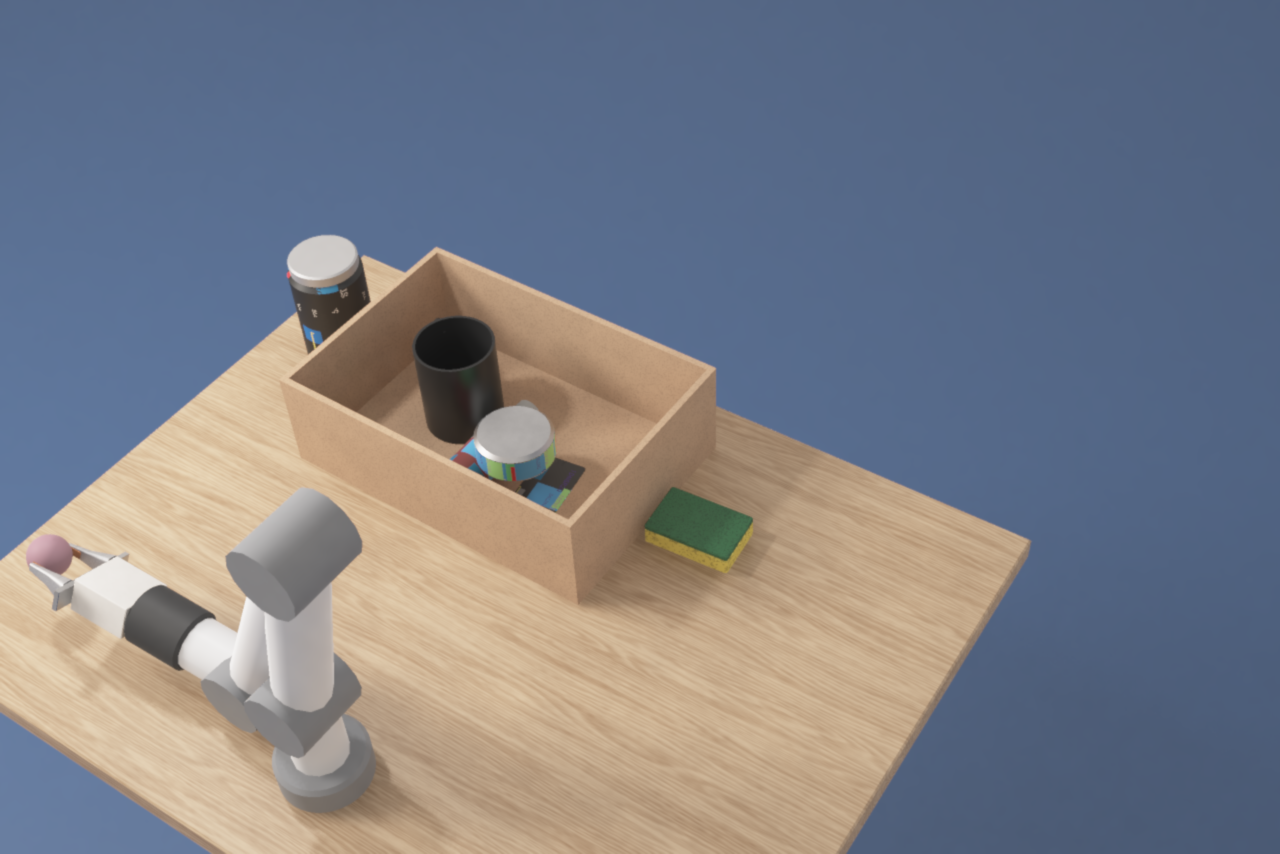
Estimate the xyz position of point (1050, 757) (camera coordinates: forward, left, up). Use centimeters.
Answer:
(228.3, -61.1, -49.2)

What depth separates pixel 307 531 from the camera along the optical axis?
112.4cm

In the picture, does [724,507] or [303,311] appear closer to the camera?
[724,507]

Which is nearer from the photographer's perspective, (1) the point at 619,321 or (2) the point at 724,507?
(2) the point at 724,507

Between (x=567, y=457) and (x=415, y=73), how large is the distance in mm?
2192

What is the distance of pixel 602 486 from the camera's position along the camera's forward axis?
1.49 metres

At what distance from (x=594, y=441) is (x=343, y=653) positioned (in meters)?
0.37

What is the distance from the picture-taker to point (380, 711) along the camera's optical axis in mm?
1462

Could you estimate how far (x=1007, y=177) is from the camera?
10.754ft

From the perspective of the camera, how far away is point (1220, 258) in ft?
10.06

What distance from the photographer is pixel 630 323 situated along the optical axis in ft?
9.82

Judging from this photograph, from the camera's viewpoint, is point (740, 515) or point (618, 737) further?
point (740, 515)

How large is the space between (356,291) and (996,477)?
135.8cm

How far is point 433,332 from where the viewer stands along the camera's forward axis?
5.530ft

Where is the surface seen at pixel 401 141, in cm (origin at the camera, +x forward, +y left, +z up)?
(344.8, 53.6, 64.2)

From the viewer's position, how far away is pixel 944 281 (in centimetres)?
304.8

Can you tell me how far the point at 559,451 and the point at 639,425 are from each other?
3.77 inches
